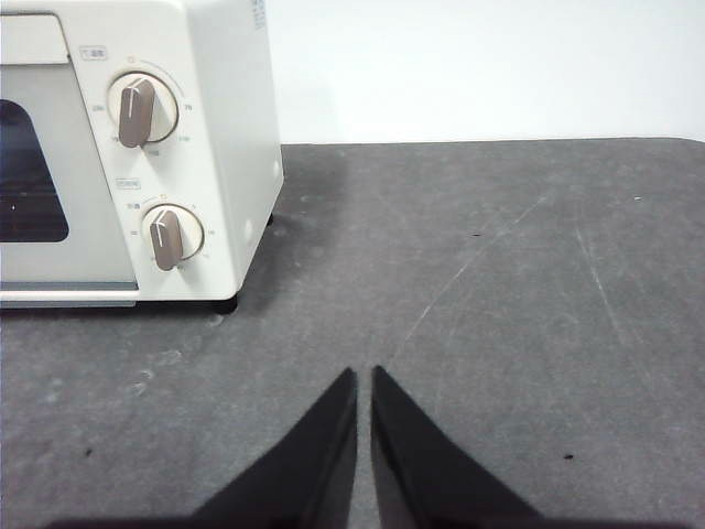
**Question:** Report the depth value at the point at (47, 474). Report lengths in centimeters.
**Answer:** 24.9 centimeters

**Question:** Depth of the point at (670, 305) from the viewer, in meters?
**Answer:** 0.369 meters

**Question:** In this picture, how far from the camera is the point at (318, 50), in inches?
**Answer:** 25.5 inches

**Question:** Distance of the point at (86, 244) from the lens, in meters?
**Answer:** 0.315 meters

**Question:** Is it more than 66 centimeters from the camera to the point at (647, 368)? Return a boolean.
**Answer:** false

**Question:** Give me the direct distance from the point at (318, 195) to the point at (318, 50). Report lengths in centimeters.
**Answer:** 22.2 centimeters

